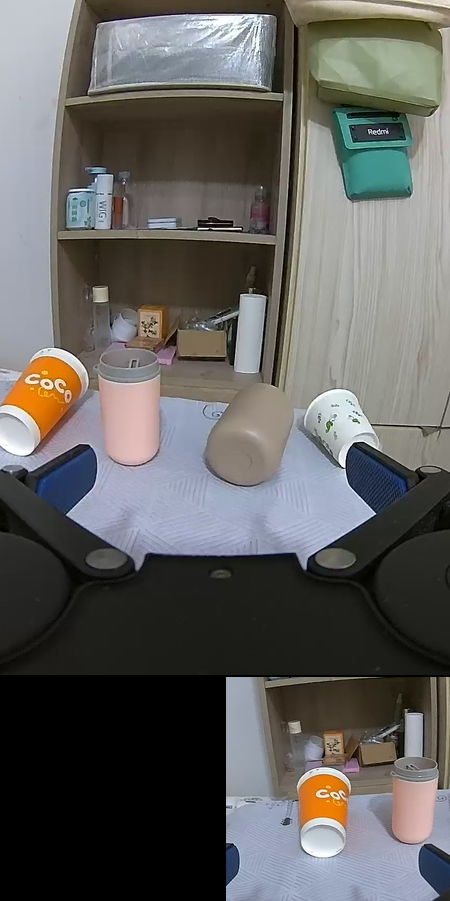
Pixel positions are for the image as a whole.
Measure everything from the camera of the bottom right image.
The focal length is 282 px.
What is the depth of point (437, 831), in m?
0.397
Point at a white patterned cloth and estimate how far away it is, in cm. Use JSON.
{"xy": [360, 880], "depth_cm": 31.9}
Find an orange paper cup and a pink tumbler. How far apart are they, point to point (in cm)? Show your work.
Orange paper cup: pixel (323, 814), depth ≈ 36.1 cm
Pink tumbler: pixel (413, 801), depth ≈ 34.4 cm
Gap across the image ≈ 11.5 cm
Depth gap = 36.1 − 34.4 = 1.7 cm
Distance = √(gap across the image² + depth gap²) = √(11.5² + 1.7²) = 11.6 cm
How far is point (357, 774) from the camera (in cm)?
85.4
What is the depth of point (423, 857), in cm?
13.4
